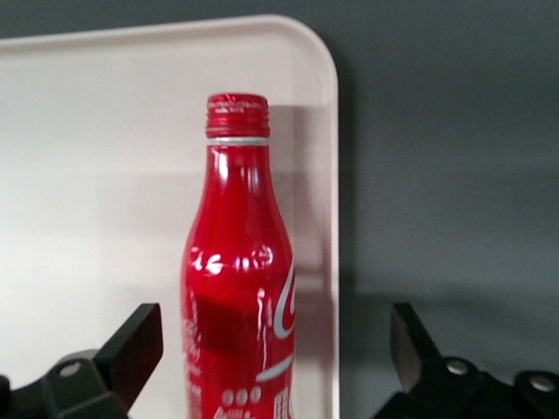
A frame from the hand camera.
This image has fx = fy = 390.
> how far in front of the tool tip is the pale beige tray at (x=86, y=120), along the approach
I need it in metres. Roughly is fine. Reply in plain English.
Along the gripper's pointing direction, the pale beige tray at (x=86, y=120) lies ahead of the fingertips by 0.08 m.
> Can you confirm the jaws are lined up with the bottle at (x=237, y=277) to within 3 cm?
yes
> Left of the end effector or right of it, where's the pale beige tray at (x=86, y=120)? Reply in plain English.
In the photo, the pale beige tray at (x=86, y=120) is found to the left of the gripper.
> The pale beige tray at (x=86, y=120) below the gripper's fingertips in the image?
No.
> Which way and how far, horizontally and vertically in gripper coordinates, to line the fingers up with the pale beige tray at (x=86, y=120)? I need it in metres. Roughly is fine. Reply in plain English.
The sideways and vertical offset from the gripper's axis to the pale beige tray at (x=86, y=120) is 0.11 m to the left and 0.08 m up.
